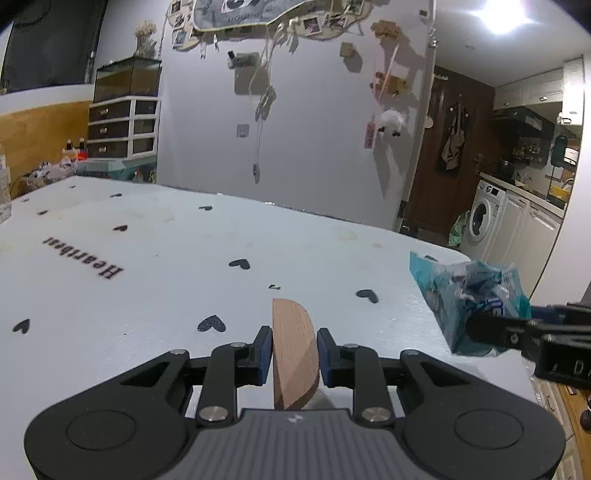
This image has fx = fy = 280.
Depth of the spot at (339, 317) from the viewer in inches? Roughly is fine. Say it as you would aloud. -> eleven inches
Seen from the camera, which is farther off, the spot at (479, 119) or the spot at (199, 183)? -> the spot at (479, 119)
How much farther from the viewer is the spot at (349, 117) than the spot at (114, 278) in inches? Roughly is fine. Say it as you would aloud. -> twenty-four inches
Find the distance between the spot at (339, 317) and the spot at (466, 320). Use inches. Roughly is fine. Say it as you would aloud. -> six inches
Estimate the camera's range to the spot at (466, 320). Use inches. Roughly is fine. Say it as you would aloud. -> six inches
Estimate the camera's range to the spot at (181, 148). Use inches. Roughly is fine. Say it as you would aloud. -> forty-four inches
